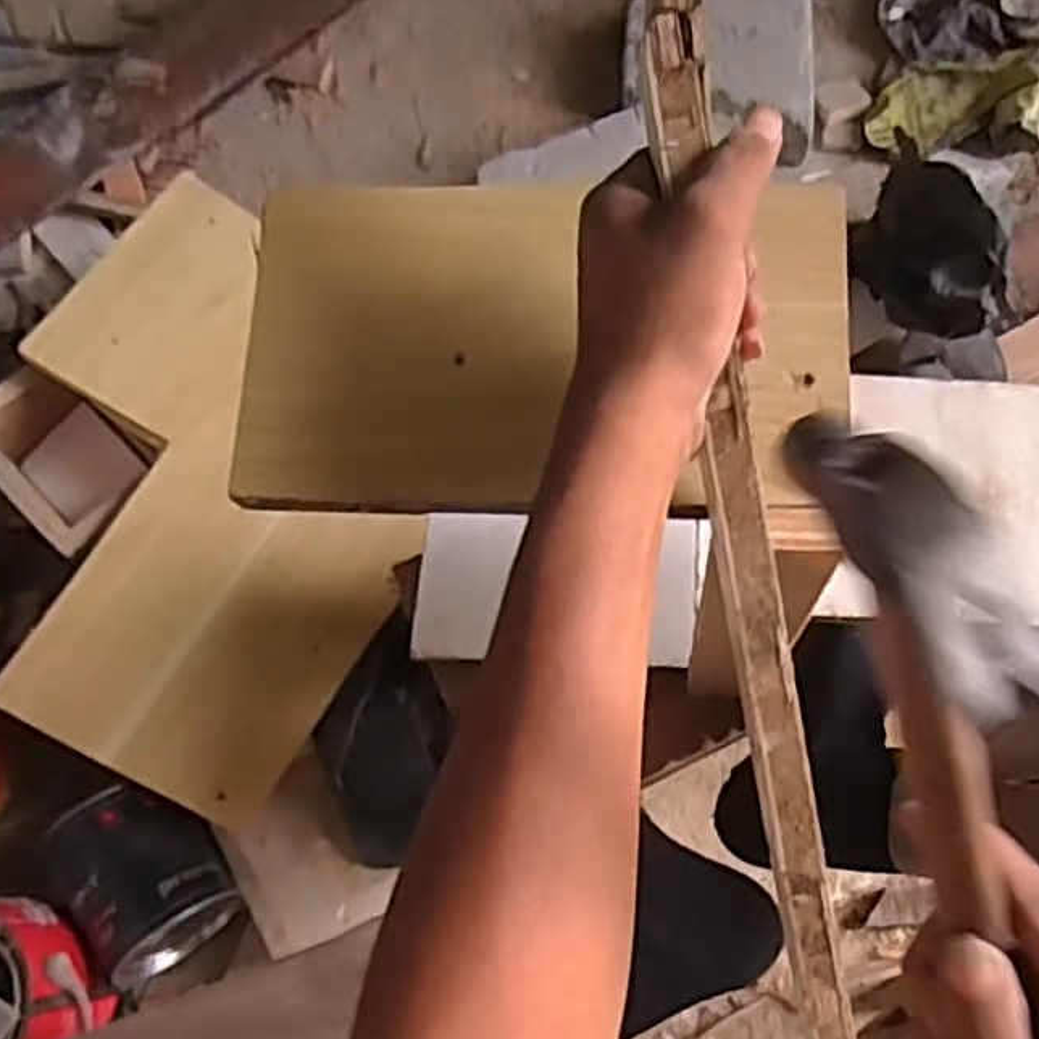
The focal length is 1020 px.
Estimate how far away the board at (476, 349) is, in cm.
43.2
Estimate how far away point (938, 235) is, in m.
0.942
